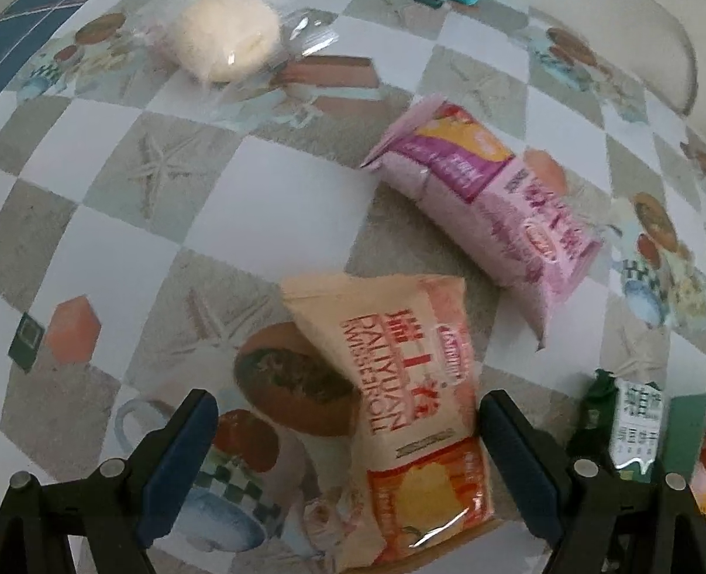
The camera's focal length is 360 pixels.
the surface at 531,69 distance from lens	199 millimeters
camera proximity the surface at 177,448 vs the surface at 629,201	the surface at 177,448
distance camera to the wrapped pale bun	134 millimeters
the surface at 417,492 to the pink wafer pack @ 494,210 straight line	96 millimeters
